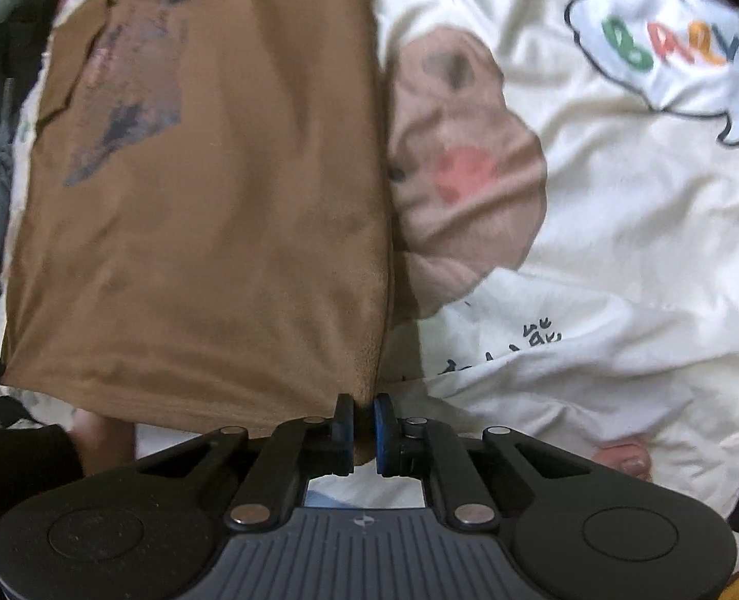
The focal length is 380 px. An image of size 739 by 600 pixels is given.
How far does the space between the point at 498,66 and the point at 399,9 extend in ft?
0.289

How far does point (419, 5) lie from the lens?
209 millimetres

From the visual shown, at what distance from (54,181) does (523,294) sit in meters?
0.552

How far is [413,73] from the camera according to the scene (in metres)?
0.213

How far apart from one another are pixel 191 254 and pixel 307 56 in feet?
0.556

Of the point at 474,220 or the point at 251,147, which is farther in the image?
the point at 251,147

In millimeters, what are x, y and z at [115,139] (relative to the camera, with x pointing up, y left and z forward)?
(176, 270, 315)

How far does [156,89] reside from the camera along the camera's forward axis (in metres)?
0.293

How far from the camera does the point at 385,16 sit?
217mm

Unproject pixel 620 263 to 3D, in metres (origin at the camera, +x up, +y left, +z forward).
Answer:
(0.021, -0.137, 0.176)

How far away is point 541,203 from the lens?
0.626ft

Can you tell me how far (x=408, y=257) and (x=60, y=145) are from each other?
1.650 ft

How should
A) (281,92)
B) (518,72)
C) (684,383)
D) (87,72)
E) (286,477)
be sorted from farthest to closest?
(87,72) → (281,92) → (518,72) → (684,383) → (286,477)

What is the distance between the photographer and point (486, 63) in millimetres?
196

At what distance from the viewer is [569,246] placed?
18.5 centimetres

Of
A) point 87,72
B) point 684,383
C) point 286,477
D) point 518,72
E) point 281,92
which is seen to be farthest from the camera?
point 87,72

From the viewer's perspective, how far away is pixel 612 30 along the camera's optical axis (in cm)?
17.0

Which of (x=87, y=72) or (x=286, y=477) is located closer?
(x=286, y=477)

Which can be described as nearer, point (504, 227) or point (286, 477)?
point (286, 477)

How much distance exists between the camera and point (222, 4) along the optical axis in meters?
0.258

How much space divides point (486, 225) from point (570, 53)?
0.133m

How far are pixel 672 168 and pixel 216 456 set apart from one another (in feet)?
0.844

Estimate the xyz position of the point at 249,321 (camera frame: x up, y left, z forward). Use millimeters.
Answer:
(-14, 79, 244)
